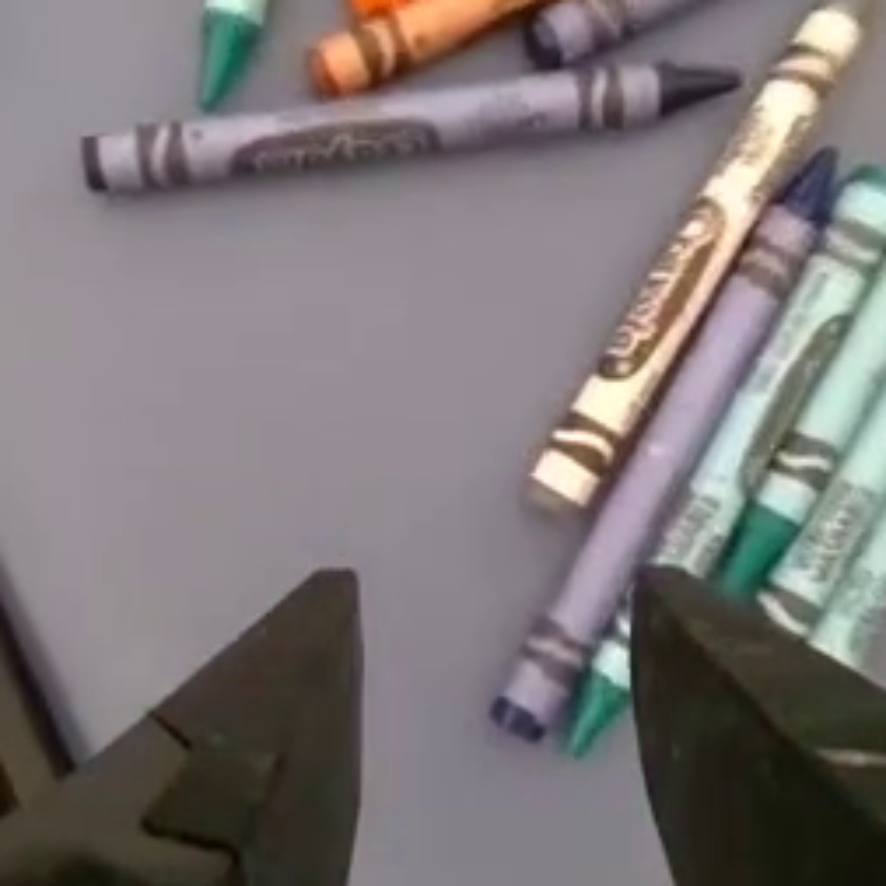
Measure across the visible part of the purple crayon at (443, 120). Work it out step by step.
Real size ≈ 9.2 cm
Endpoints: (82, 167), (738, 83)
Size in pixels = √((738 − 82)² + (167 − 83)²) = 661 px
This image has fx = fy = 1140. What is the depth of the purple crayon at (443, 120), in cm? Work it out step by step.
Distance from the camera = focal length × real size / size in pixels = 1140 × 9.2 / 661 = 15.9 cm
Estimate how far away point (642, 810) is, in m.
0.162
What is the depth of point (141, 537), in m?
0.162
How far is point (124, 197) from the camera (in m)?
0.163
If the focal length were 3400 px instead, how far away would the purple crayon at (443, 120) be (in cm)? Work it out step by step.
Distance from the camera = focal length × real size / size in pixels = 3400 × 9.2 / 661 = 47.3 cm
